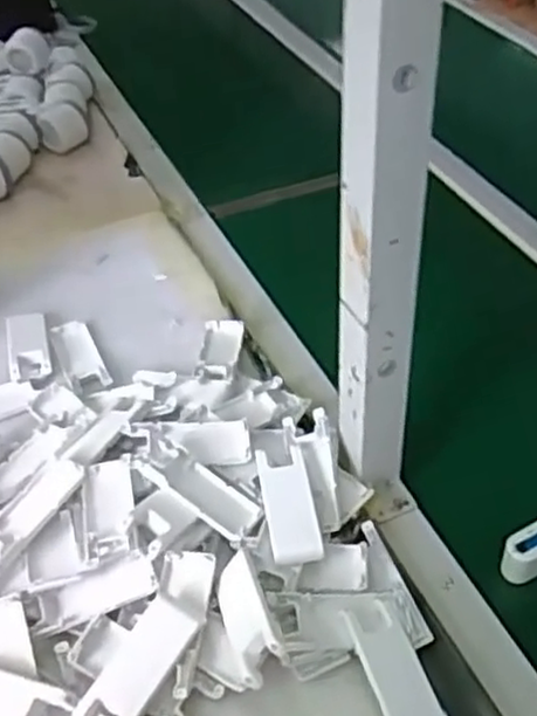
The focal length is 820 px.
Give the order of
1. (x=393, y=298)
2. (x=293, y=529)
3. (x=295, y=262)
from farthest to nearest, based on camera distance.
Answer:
(x=295, y=262) → (x=293, y=529) → (x=393, y=298)

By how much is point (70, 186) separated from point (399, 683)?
0.741 metres

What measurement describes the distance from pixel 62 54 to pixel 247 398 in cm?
73.8

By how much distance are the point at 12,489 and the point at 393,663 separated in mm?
328

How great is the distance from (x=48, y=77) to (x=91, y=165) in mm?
179

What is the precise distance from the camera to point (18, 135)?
3.550ft

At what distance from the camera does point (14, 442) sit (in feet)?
2.388

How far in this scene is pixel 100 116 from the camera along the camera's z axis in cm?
114.6

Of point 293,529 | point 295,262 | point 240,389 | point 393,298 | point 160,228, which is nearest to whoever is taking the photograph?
point 393,298

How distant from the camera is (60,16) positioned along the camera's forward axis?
1333 millimetres

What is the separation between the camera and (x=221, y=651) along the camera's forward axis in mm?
575

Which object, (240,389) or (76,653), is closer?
(76,653)

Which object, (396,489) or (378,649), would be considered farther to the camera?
(396,489)

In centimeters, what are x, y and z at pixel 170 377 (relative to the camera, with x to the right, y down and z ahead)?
(-9.1, 1.7, 76.1)

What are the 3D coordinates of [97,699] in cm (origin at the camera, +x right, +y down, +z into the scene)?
(-11.3, 22.5, 55.0)

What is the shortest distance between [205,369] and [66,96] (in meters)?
0.548

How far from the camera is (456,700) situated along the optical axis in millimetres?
559

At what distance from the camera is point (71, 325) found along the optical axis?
2.748ft

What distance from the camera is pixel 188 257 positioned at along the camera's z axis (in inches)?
36.22

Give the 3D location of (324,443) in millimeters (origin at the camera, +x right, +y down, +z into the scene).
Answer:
(47, 71, 677)

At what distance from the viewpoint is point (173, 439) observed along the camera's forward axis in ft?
2.208

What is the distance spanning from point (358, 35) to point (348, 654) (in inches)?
16.13

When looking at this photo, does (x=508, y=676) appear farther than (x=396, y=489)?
No
